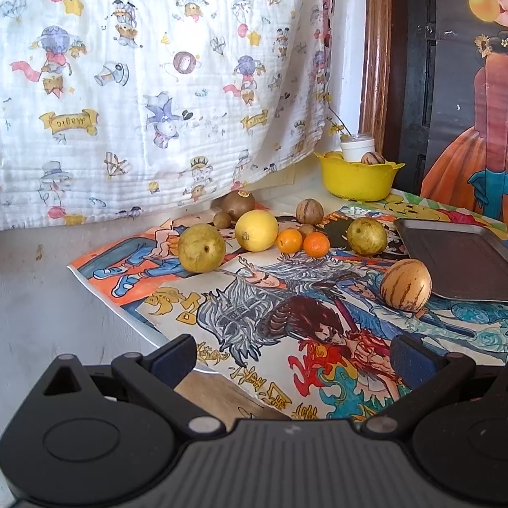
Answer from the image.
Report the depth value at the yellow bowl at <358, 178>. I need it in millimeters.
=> about 636 mm
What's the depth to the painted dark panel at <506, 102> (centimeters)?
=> about 69 cm
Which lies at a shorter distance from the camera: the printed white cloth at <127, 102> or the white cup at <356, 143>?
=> the printed white cloth
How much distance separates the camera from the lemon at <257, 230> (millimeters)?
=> about 364 mm
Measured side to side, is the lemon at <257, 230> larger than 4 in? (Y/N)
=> N
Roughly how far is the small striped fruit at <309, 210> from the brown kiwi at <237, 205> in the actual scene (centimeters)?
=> about 12 cm
